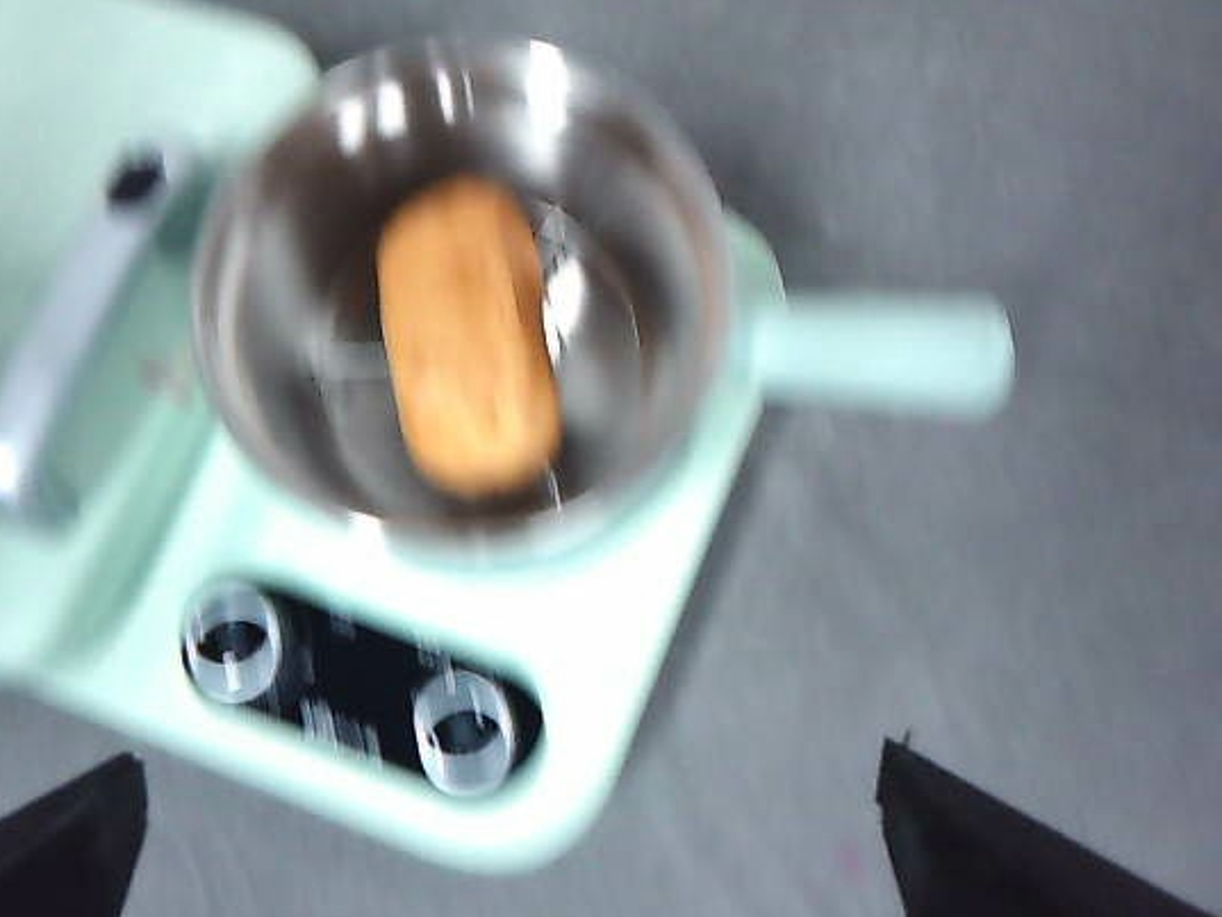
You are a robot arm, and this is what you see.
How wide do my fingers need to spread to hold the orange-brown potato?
4.5 cm.
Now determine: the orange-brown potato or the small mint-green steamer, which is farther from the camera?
The small mint-green steamer.
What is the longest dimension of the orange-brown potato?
9.7 cm.
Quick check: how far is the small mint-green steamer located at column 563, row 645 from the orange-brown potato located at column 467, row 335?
12.1 cm.
